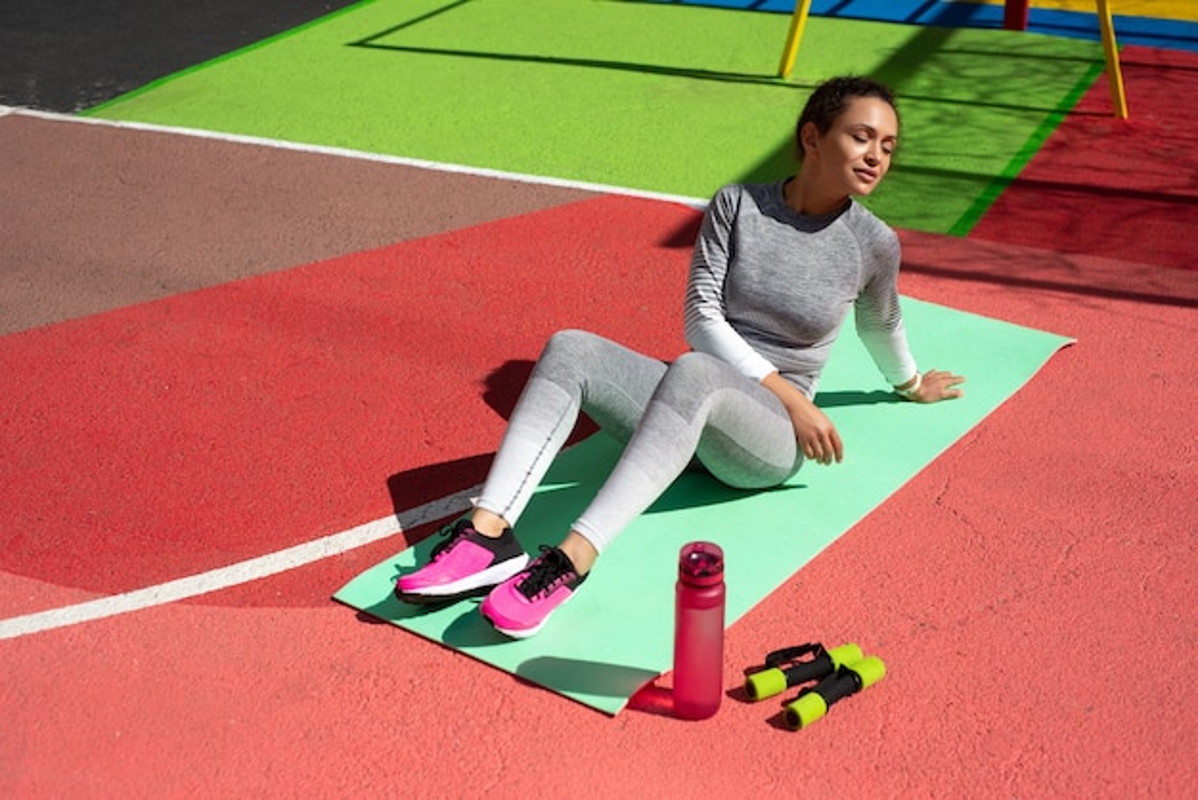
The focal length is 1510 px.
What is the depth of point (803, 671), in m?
4.281
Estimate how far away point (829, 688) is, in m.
4.215
